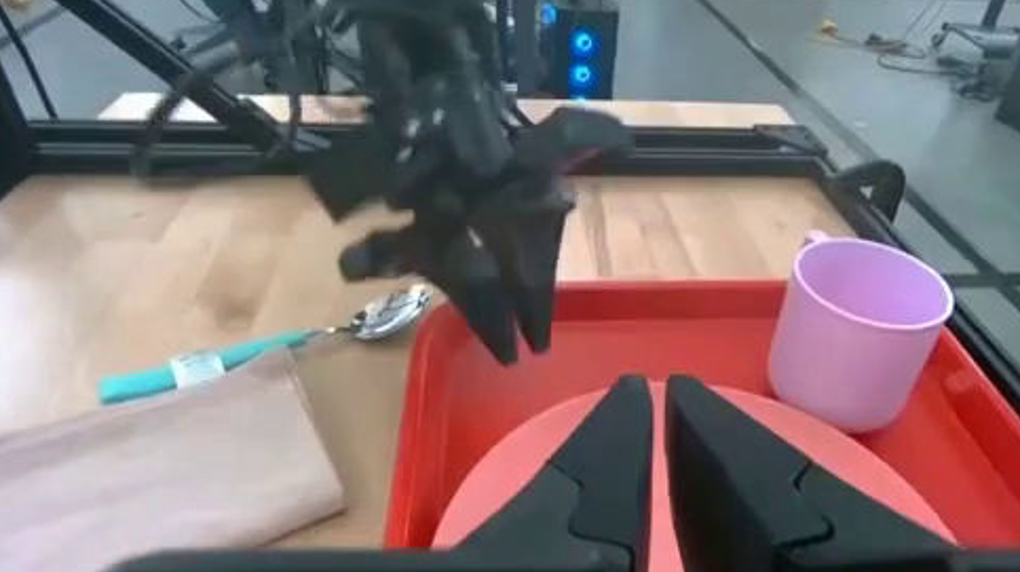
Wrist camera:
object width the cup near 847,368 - 0.084 m
